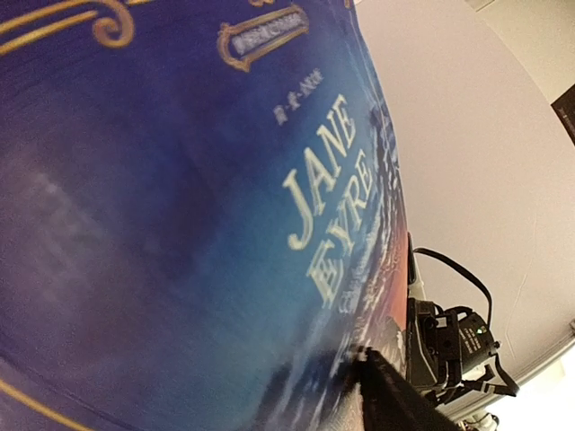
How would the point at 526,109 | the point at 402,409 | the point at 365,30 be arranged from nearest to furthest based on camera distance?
the point at 402,409
the point at 526,109
the point at 365,30

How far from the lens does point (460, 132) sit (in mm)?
593

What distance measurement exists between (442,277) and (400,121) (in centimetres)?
36.9

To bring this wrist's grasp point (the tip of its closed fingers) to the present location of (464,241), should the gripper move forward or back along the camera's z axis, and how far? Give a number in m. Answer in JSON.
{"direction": "forward", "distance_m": 0.508}

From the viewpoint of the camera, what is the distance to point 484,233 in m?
0.583

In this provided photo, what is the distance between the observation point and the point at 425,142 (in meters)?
0.624

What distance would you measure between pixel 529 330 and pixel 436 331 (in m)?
0.644

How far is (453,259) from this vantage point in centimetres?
61.1

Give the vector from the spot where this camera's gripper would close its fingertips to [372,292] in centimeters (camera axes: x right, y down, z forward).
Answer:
(3.2, -2.3, 0.6)

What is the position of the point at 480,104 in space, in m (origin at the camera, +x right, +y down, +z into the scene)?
(0.460, -0.242, 0.571)

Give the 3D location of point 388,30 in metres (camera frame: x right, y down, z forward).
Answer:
(0.271, -0.448, 0.640)

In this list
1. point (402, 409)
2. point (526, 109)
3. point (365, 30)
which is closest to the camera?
point (402, 409)

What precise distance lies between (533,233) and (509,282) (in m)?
0.126

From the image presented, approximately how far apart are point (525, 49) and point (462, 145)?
32.9 centimetres

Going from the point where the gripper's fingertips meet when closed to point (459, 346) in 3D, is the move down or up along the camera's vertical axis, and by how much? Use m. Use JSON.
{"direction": "down", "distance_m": 0.058}

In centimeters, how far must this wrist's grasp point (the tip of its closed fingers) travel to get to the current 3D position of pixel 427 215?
62.9

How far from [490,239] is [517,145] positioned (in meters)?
0.228

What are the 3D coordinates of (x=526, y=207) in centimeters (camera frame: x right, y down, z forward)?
(56.5, -0.5, 54.2)

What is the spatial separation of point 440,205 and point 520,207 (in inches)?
7.99

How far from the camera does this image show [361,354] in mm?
93

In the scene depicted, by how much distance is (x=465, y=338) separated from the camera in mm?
249

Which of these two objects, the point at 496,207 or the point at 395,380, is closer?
the point at 395,380

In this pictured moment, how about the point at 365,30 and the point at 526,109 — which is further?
the point at 365,30

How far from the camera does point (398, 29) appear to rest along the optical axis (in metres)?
0.631

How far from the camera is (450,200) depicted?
60.9cm

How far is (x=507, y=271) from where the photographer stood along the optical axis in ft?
1.851
